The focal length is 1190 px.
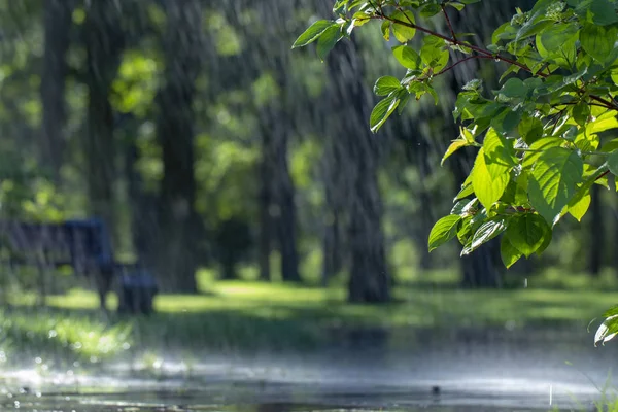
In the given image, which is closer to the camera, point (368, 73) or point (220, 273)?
point (368, 73)

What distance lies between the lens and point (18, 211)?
1453 centimetres

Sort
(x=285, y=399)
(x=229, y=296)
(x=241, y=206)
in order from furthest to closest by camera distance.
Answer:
(x=241, y=206), (x=229, y=296), (x=285, y=399)

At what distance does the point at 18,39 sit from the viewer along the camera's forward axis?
2875 centimetres

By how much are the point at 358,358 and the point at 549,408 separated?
4037 millimetres

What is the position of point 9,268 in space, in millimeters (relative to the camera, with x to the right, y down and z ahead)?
(-3689, 768, 14688)

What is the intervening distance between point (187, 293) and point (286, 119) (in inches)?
217

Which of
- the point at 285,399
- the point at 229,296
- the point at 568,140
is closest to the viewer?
the point at 568,140

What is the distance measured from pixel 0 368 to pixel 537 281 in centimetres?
3085

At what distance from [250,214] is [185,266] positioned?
2206 centimetres

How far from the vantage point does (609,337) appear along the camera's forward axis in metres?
3.46

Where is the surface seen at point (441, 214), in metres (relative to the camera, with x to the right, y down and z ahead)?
(3.57, 0.24, 32.12)

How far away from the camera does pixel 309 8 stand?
1905 centimetres

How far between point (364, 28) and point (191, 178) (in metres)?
12.5

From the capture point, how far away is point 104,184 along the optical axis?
28.5 metres

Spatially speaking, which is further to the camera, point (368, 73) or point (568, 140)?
point (368, 73)

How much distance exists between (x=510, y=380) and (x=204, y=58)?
16.3 meters

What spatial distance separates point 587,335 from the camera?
13.3 metres

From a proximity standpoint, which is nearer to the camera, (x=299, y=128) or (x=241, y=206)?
(x=299, y=128)

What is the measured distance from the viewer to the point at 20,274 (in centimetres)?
1509

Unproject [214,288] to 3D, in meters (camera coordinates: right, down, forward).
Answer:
(-2.50, 2.20, 31.61)

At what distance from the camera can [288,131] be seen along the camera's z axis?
25703 millimetres

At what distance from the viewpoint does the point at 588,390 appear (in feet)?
24.3
